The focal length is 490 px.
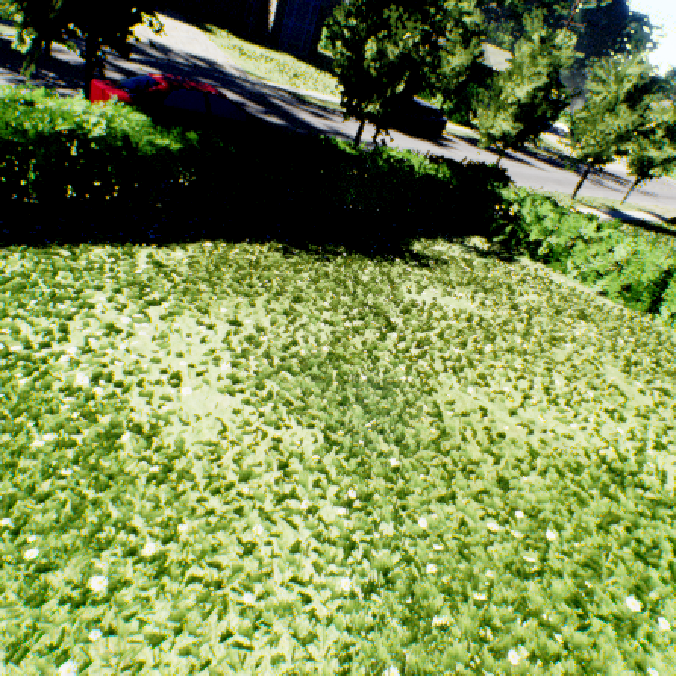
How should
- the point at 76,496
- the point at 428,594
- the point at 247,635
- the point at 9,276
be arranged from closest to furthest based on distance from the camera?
the point at 247,635 < the point at 428,594 < the point at 76,496 < the point at 9,276

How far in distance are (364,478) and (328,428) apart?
0.72m

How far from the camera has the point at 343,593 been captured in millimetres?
3370

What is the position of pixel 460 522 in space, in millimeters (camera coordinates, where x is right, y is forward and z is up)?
(983, 3960, -1433)

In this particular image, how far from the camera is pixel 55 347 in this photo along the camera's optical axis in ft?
16.8

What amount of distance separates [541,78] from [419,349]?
1430 cm

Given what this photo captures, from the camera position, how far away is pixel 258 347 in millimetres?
5900

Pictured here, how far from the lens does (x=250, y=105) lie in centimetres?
1913

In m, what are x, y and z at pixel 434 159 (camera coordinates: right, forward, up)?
(2.69, 12.82, 4.97)

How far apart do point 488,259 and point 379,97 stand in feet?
16.6

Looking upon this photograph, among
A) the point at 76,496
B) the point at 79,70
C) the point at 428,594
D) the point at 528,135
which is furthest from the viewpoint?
the point at 528,135

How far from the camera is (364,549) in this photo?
12.1 feet

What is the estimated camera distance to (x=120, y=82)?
36.4ft

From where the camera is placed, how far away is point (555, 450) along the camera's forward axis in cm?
511

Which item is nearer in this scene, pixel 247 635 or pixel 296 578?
pixel 247 635

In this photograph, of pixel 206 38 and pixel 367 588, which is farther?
pixel 206 38

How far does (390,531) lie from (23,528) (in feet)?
8.17

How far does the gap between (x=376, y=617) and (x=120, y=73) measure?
1925 cm

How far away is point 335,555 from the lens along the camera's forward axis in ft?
11.9

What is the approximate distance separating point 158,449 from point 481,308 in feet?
20.2

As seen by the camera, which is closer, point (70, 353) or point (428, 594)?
point (428, 594)

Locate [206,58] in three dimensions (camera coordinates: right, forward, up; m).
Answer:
(-6.74, 24.23, 14.56)

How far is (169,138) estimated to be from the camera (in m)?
7.90
